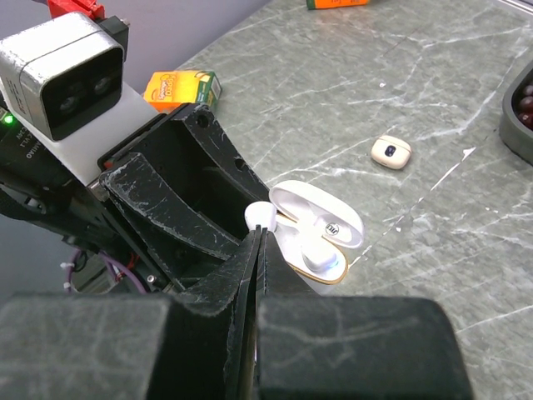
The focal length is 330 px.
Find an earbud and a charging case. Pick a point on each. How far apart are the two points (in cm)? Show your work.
Earbud: pixel (260, 212), depth ≈ 16.5 cm
Charging case: pixel (308, 210), depth ≈ 16.8 cm
Difference in the image plane ≈ 2.5 cm
Depth difference = 16.8 - 16.5 = 0.3 cm
Total distance = √(difference in the image plane² + depth difference²) = √(2.5² + 0.3²) = 2.5 cm
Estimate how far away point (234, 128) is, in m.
0.57
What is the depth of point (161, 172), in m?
0.18
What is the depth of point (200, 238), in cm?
16.3
